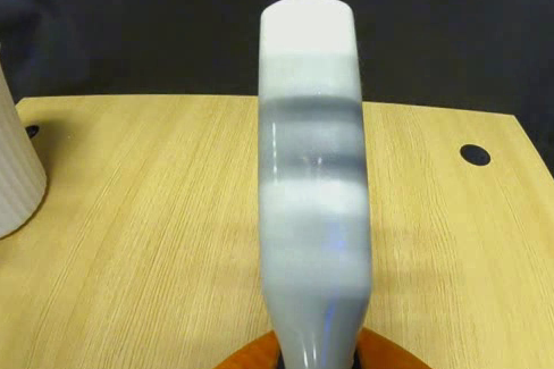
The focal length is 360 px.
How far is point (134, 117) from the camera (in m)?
0.591
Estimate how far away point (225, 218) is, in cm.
42.4
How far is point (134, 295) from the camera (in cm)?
33.5
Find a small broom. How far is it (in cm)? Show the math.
Position in the image: (311, 172)
Edges: (262, 278), (372, 274)
Apparent span = sqrt((372 - 262)**2 + (278 - 274)**2) = 110 px
Actual span ~ 3.5 cm
Depth = focal length * actual span / apparent span = 360 * 3.5 / 110 = 11.5 cm
